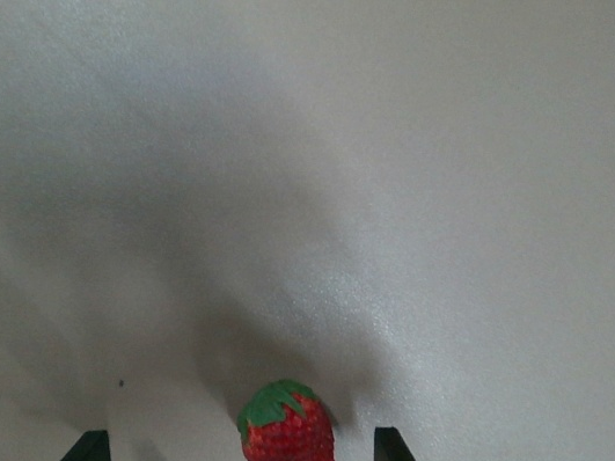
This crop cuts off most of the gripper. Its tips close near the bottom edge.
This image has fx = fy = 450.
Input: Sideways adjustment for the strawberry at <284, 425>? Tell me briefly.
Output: 0.6 inches right.
